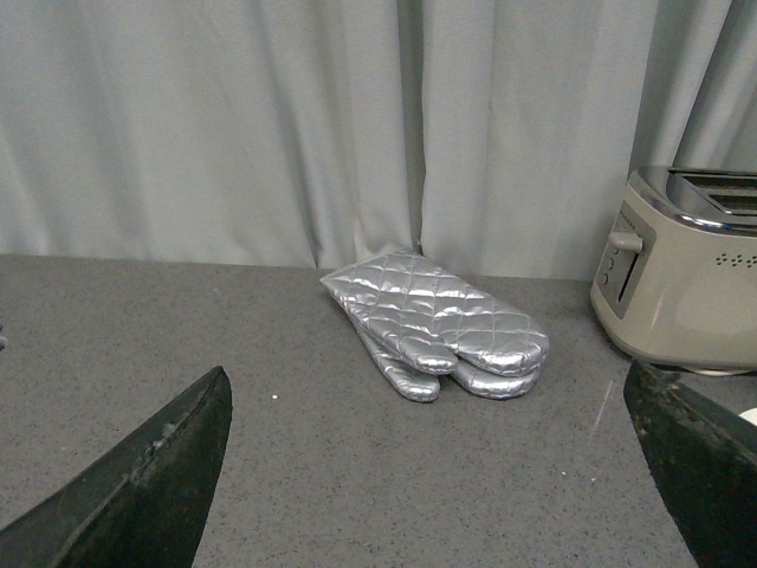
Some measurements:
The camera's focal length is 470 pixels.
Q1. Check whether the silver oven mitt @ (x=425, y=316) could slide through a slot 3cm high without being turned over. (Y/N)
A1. N

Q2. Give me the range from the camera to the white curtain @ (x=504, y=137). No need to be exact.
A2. 59cm

